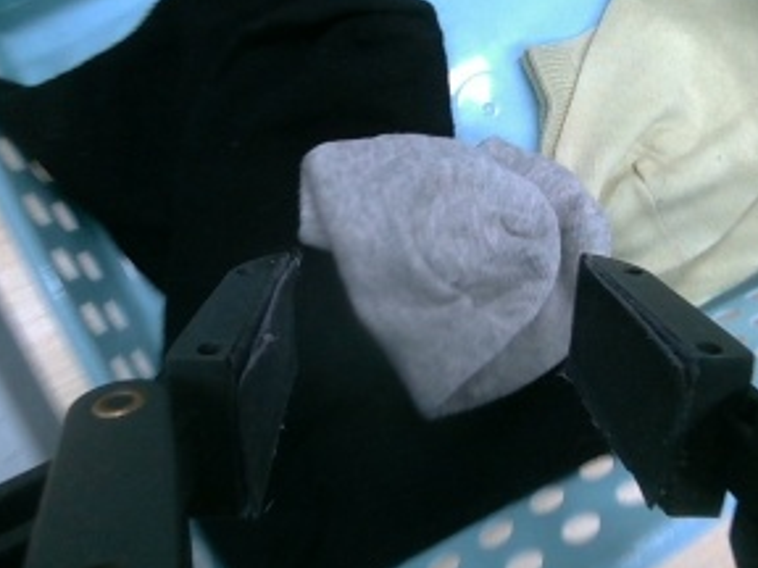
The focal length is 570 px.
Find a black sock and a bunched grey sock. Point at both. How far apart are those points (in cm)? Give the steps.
Black sock: at (256, 117), depth ≈ 16.8 cm
Bunched grey sock: at (454, 261), depth ≈ 15.2 cm
Offset across the image ≈ 7.0 cm
Depth offset = 16.8 - 15.2 = 1.6 cm
Distance = sqrt(offset across the image^2 + depth offset^2) = sqrt(7.0^2 + 1.6^2) = 7.2 cm
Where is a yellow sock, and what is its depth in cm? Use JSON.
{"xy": [746, 117], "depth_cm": 19.8}
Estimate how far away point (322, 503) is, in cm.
15.4
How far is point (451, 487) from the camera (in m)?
0.150
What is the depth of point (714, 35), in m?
0.203
